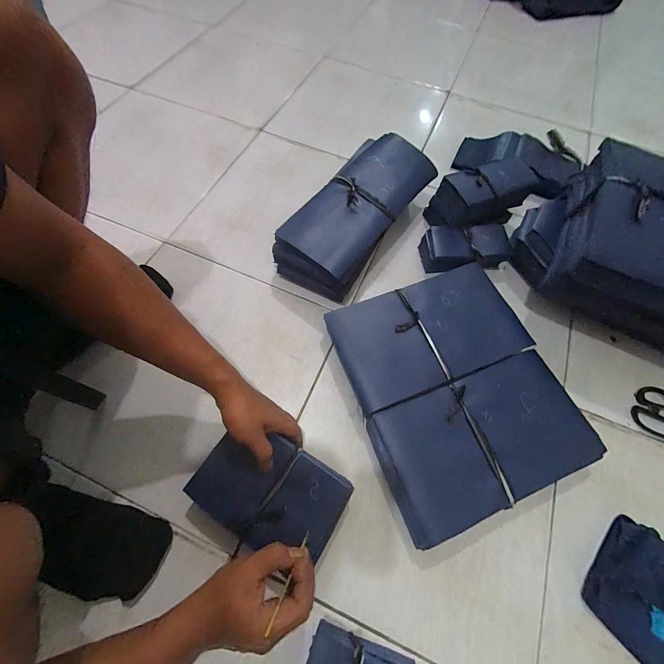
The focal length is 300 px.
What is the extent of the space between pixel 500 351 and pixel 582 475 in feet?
0.713

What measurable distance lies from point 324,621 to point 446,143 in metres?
1.262

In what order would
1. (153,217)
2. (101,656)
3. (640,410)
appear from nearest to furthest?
(101,656) → (640,410) → (153,217)

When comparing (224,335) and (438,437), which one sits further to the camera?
(224,335)

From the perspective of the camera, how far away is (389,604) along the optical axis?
0.389 metres

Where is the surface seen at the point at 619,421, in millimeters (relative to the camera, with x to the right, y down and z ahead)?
(474, 148, 491)

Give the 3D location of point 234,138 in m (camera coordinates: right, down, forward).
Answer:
(-0.243, -0.482, 0.736)

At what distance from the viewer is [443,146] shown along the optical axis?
40.23 inches

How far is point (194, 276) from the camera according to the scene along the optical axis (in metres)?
0.575

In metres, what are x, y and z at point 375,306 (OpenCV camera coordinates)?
(0.073, -0.043, 0.503)

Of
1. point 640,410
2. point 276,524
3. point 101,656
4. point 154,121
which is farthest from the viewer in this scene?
point 154,121

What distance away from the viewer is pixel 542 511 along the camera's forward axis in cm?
43.1

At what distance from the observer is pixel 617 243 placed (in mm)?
425

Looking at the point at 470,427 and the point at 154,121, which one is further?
the point at 154,121

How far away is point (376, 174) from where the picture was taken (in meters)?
0.554

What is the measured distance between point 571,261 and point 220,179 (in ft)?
2.315

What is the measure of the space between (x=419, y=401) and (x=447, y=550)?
8.06 inches

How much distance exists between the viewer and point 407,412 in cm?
44.5

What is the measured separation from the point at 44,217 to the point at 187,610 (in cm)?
38.6

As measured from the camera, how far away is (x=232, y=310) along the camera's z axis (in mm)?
552

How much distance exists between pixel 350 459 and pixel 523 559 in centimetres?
26.9

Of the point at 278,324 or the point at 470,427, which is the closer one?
the point at 470,427

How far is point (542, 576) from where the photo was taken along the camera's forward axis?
0.408 metres
